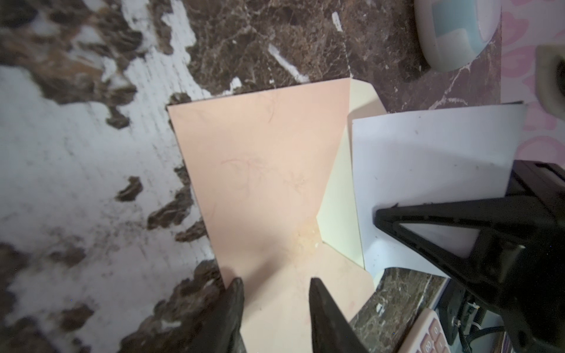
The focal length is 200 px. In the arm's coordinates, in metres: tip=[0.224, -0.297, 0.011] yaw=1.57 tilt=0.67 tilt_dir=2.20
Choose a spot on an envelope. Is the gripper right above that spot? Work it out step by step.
Envelope: pixel (265, 146)
Where the gripper would land: (261, 278)
Offset right in the image ≈ 0.004 m
Offset up in the image ≈ 0.064 m
Image right, in the arm's axes = (cos(yaw), sin(yaw)) = (cos(1.57), sin(1.57)) = (0.001, 1.000)
Image up, in the arm's axes = (-sin(yaw), cos(yaw)) = (-1.000, 0.001)
Move = offset right × image right + offset up × image up = 0.004 × (0.001, 1.000) + 0.064 × (-1.000, 0.001) = (-0.064, 0.004) m
Target = tip + move = (0.224, -0.297) + (-0.064, 0.004) = (0.160, -0.293) m
Length of the move = √((-0.064)² + 0.004²) = 0.064 m
Lined up (within 0.02 m)? 0.064 ≥ 0.02, so no
